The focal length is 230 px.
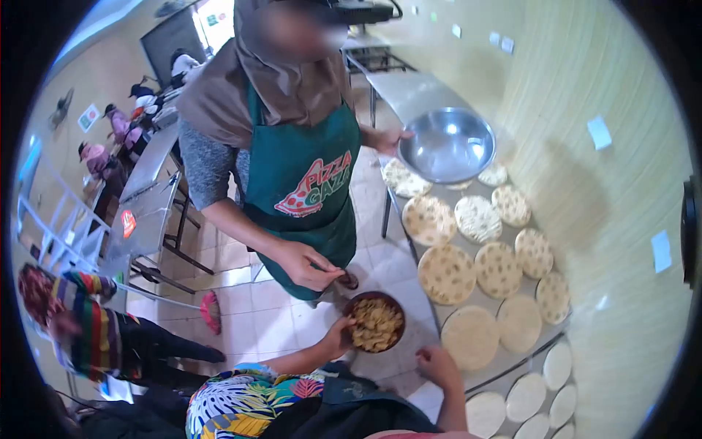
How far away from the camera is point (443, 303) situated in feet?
2.04

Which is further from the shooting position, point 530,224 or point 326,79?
point 530,224

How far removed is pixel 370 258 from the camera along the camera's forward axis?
4.938 ft

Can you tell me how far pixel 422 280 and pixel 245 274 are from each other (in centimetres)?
130.4

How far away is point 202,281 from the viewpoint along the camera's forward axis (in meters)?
1.44

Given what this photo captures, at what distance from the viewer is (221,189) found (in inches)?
16.76

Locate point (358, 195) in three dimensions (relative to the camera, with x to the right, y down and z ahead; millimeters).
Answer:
(25, -281, 1775)

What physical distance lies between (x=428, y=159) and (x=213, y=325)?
5.445ft

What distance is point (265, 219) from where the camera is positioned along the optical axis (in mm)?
506

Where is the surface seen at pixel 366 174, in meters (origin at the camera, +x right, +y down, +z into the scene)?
(0.092, -0.479, 1.869)

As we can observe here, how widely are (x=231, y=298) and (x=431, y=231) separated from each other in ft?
4.65

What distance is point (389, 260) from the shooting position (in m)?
1.49

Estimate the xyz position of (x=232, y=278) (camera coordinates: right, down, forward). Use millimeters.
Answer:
(-913, 353, 1466)

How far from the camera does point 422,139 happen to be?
0.55m

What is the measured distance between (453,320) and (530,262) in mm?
400

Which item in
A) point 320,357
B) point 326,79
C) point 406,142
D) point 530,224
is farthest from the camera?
point 530,224

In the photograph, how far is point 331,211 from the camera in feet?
2.00

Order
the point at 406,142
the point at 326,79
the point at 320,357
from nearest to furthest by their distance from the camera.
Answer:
the point at 326,79 < the point at 320,357 < the point at 406,142

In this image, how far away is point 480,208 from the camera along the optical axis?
30.35 inches

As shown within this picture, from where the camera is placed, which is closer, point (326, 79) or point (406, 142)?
point (326, 79)

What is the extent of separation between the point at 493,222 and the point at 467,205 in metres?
0.12

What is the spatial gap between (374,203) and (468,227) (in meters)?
1.05
